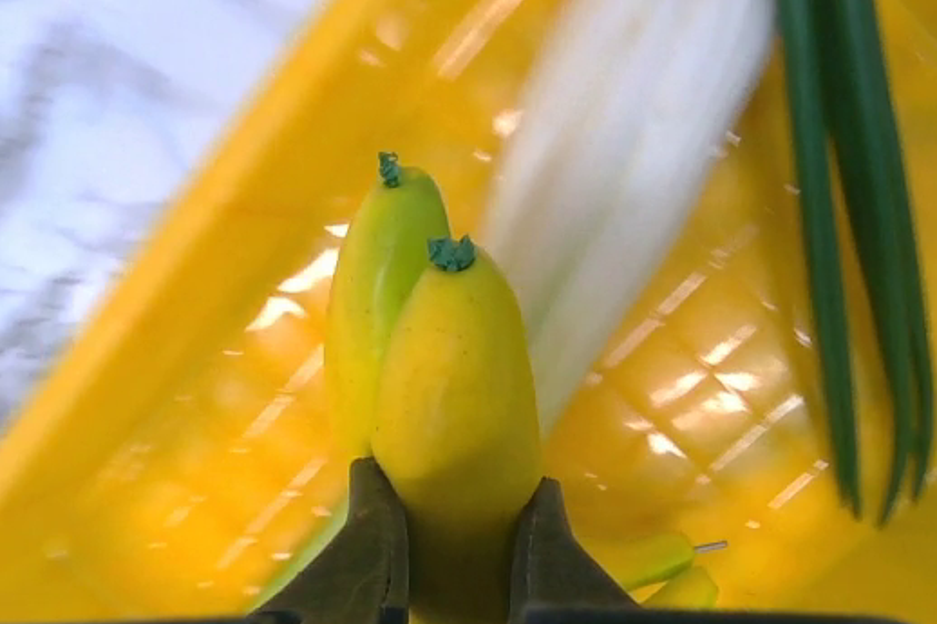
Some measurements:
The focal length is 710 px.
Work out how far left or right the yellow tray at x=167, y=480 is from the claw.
12.3 centimetres to the left.

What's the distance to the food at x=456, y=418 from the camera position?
Around 10.6 centimetres.

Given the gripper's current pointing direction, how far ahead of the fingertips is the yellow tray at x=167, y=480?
Around 6.7 centimetres.

